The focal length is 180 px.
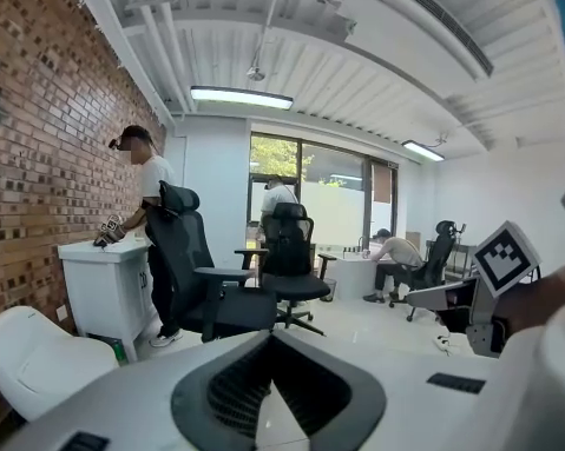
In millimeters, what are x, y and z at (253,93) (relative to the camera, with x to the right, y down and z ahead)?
(-309, -1522, 1781)

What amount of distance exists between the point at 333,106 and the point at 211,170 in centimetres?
218.2

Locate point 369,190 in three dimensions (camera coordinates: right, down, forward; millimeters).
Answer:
(1877, -772, 3657)

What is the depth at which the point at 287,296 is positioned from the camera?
3.975ft

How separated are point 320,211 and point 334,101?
6.207 ft

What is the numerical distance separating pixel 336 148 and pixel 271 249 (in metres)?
2.804

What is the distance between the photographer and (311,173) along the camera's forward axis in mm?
3346

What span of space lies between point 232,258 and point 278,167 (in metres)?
1.796

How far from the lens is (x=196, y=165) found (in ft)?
8.325

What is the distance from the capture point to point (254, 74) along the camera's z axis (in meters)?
1.541

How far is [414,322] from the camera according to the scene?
1.616 metres

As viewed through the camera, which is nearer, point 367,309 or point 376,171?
point 367,309

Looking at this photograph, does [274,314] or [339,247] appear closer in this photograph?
[274,314]

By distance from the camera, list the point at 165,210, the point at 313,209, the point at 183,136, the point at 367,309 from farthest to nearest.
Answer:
the point at 313,209, the point at 183,136, the point at 367,309, the point at 165,210

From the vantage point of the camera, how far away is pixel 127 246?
969 mm

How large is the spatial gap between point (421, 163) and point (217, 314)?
509.9 centimetres

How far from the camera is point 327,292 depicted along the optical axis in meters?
1.296

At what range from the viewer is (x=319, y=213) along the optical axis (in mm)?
3371

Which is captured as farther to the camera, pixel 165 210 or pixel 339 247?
pixel 339 247

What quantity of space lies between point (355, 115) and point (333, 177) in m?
1.202

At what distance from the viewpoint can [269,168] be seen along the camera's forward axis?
10.246 ft

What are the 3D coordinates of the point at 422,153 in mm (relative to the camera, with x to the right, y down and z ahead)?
(2599, -1351, 2770)

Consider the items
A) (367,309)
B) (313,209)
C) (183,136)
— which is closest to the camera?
(367,309)
